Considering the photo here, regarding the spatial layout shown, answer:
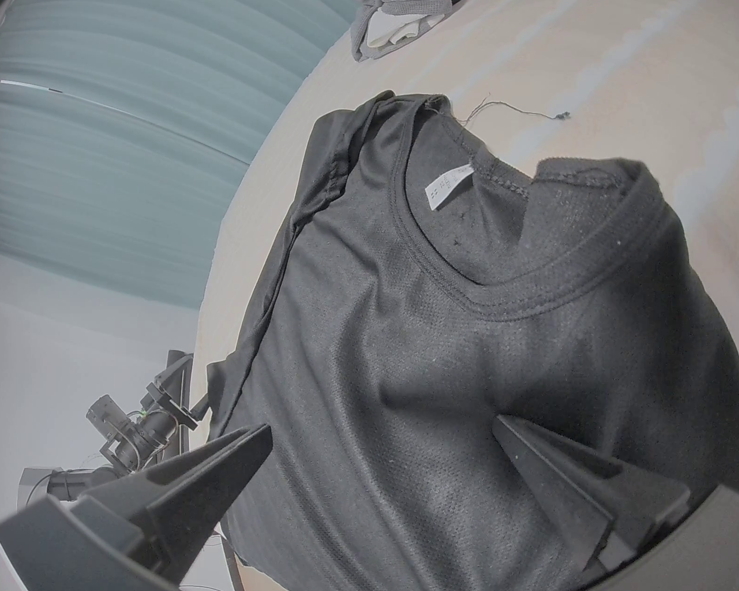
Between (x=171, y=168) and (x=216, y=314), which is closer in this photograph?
(x=216, y=314)

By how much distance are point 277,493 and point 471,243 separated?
0.249 m

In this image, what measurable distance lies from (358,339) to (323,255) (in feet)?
0.298

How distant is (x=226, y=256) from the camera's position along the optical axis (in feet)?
2.231

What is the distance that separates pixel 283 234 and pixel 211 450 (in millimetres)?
272

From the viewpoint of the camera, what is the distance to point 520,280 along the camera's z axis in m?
0.083

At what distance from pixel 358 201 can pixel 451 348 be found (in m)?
0.137

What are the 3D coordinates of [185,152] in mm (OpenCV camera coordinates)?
(-1131, -887, 1151)

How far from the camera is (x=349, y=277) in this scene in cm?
16.8

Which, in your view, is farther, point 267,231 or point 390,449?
point 267,231

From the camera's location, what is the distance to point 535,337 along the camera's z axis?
0.074m

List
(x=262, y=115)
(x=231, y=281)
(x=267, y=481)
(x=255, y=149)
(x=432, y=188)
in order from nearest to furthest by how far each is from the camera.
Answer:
(x=432, y=188) < (x=267, y=481) < (x=231, y=281) < (x=262, y=115) < (x=255, y=149)

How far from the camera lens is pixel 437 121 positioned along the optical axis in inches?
5.72

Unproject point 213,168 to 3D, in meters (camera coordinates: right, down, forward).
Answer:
(-1.001, -0.825, 1.302)

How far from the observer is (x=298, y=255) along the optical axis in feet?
0.800

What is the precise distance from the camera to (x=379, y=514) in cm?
9.6

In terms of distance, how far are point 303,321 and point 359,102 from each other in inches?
10.85

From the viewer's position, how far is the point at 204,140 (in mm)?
1142

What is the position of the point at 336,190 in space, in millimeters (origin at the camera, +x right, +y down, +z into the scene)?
(-31, -98, 217)

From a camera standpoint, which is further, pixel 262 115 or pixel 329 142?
pixel 262 115

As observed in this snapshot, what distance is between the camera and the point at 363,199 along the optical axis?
18.1cm

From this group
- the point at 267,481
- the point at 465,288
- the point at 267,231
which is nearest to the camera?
the point at 465,288

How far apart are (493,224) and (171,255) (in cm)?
240.1
